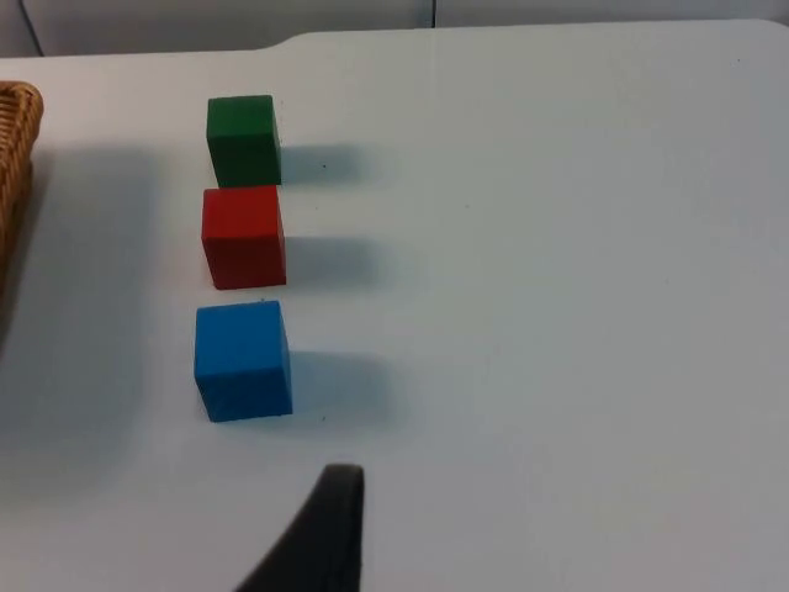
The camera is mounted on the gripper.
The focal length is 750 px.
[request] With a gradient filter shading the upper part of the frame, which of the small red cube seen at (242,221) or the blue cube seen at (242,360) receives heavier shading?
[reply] The small red cube
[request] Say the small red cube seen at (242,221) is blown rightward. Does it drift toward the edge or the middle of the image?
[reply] The middle
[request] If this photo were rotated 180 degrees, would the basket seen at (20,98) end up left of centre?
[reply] No
